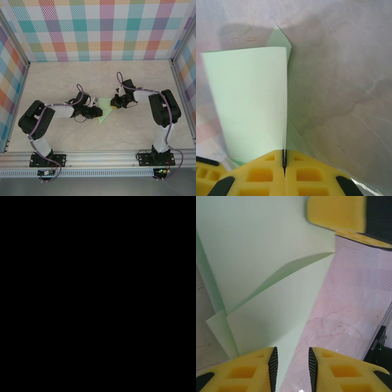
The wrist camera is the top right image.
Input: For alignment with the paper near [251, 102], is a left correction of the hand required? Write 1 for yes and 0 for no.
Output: 1
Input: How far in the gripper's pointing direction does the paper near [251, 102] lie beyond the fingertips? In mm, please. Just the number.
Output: 30
